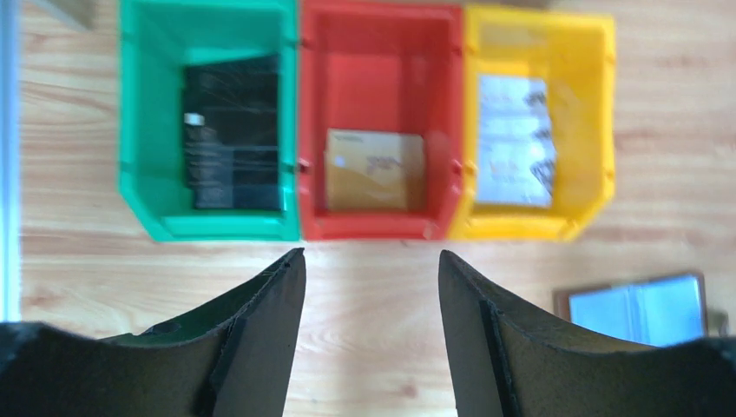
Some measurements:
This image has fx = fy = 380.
The depth at pixel (423, 324) is 0.354 m.
The depth at pixel (510, 228) is 0.320 m.
The depth at pixel (104, 129) is 0.326 m.
The depth at pixel (456, 317) is 0.115 m.
The depth at pixel (465, 297) is 0.104 m.
